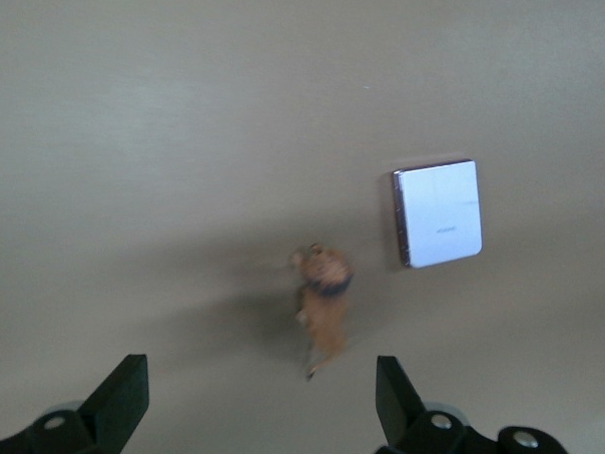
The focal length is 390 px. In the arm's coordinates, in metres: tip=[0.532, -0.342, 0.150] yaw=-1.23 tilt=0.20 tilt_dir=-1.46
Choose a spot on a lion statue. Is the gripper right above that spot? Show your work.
Lion statue: at (325, 305)
Going straight down, the gripper lands at: (237, 270)
Offset right in the picture ≈ 0.063 m
Offset up in the picture ≈ -0.021 m
Picture right, in the arm's axes = (cos(yaw), sin(yaw)) = (cos(-1.23), sin(-1.23)) = (0.334, -0.942)
Picture up, in the arm's axes = (-sin(yaw), cos(yaw)) = (0.942, 0.334)
Move = offset right * picture right + offset up * picture up = 0.063 * (0.334, -0.942) + (-0.021) * (0.942, 0.334) = (0.001, -0.066) m
New position = tip + move = (0.532, -0.342) + (0.001, -0.066) = (0.533, -0.408) m
Length of the move = sqrt(0.001^2 + (-0.066)^2) = 0.066 m
Lined up (within 0.02 m)? 0.066 >= 0.02, so no
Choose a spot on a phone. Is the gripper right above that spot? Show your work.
Phone: at (437, 214)
Going straight down, the gripper lands at: (237, 270)
Offset right in the picture ≈ 0.171 m
Offset up in the picture ≈ 0.039 m
Picture right, in the arm's axes = (cos(yaw), sin(yaw)) = (cos(-1.23), sin(-1.23)) = (0.334, -0.942)
Picture up, in the arm's axes = (-sin(yaw), cos(yaw)) = (0.942, 0.334)
Move = offset right * picture right + offset up * picture up = 0.171 * (0.334, -0.942) + 0.039 * (0.942, 0.334) = (0.094, -0.148) m
New position = tip + move = (0.532, -0.342) + (0.094, -0.148) = (0.626, -0.490) m
Length of the move = sqrt(0.094^2 + (-0.148)^2) = 0.175 m
Lined up (within 0.02 m)? 0.175 >= 0.02, so no
